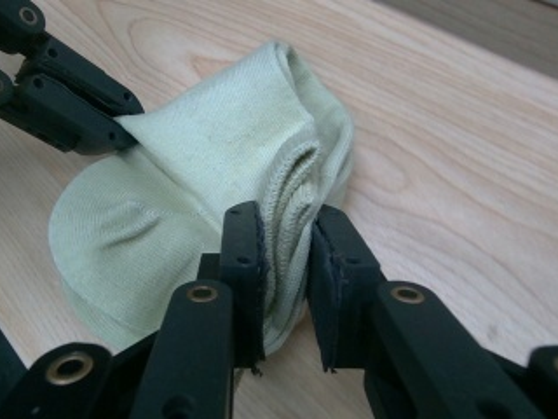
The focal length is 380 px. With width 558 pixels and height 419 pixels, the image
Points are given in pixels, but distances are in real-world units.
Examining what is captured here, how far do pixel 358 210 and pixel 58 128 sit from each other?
0.342 ft

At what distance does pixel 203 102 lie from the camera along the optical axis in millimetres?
106

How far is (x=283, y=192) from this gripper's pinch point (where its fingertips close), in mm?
22

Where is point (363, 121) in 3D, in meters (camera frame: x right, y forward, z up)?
(0.030, 0.137, 0.031)

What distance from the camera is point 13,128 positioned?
164 millimetres

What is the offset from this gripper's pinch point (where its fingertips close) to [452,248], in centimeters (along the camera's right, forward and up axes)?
(5.3, 0.6, -0.5)

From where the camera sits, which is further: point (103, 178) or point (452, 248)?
point (452, 248)

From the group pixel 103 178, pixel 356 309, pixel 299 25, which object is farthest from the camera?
pixel 299 25

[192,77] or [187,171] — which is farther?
[192,77]

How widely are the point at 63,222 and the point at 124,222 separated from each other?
0.045 feet

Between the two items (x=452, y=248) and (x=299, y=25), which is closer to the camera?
(x=452, y=248)

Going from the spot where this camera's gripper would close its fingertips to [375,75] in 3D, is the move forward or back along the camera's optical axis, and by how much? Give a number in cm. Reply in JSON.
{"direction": "forward", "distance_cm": 3.0}

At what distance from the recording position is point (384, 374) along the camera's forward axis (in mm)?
69

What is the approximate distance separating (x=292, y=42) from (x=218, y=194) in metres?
0.084

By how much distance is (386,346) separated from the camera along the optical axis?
2.54 inches

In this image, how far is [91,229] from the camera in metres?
0.086

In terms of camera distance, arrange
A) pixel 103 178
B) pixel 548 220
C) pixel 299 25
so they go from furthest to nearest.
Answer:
pixel 299 25
pixel 548 220
pixel 103 178

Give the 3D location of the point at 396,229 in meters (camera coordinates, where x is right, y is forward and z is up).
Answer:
(0.037, 0.123, -0.006)

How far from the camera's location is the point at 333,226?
8.7 centimetres

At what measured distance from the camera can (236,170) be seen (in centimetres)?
10.1

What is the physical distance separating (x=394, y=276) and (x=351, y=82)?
0.237 ft

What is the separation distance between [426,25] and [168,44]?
106 mm

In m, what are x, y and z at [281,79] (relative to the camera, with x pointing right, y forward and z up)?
(0.001, 0.102, 0.035)

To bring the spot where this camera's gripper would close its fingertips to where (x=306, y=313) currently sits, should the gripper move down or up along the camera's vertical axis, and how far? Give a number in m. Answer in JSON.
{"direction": "down", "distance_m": 0.024}

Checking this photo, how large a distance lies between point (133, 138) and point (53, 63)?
0.034 m

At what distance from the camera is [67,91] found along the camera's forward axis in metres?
0.118

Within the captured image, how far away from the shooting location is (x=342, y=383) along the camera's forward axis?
11.1 cm
